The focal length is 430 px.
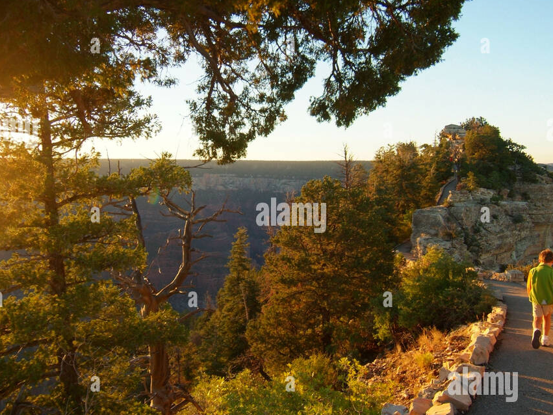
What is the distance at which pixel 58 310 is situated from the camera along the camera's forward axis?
7.92 meters

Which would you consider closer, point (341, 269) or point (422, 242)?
point (341, 269)

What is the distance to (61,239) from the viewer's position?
8498 mm

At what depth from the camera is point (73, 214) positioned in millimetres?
9570

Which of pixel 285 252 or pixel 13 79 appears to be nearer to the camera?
pixel 13 79

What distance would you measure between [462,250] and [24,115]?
790 inches

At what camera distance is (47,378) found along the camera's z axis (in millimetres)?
8928

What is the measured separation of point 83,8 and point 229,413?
16.9 ft

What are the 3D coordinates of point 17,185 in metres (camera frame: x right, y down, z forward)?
(-5.20, -0.41, 8.84)

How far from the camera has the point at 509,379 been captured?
545cm

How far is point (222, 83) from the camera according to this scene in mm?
6971

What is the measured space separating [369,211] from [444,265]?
19.4 ft

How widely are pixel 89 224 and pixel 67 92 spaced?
2700mm

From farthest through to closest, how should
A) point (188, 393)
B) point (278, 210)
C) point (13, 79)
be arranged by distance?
point (278, 210) → point (188, 393) → point (13, 79)

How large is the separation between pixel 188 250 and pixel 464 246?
16005 mm

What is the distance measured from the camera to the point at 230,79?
7187 mm

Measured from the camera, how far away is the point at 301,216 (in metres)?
17.0

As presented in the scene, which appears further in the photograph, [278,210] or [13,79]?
[278,210]

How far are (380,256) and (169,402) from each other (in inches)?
373

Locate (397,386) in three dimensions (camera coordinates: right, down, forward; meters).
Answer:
(2.00, 2.96, 6.71)

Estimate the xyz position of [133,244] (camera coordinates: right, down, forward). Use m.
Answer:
(-3.45, 0.92, 10.41)

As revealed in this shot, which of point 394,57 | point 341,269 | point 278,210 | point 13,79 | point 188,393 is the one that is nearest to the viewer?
point 13,79

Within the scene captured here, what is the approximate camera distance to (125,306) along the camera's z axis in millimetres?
9437
